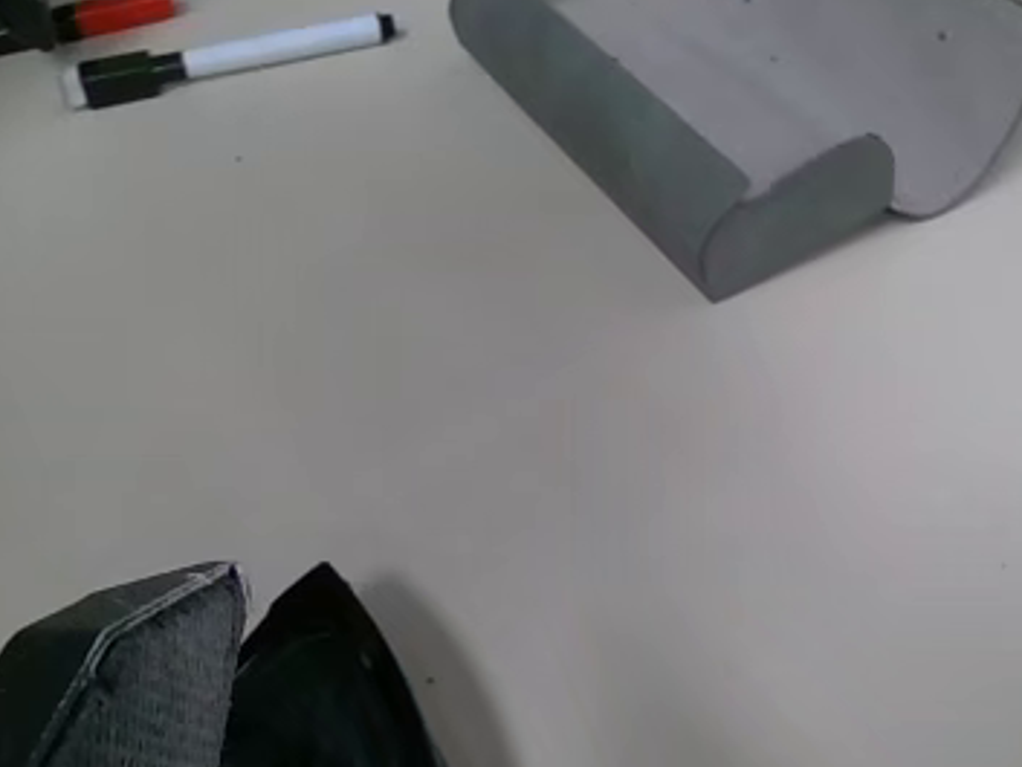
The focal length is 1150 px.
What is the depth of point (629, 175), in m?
0.300
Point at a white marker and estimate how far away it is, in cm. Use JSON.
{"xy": [128, 76], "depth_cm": 36.8}
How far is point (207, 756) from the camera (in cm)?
9.0
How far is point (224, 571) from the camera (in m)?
0.100
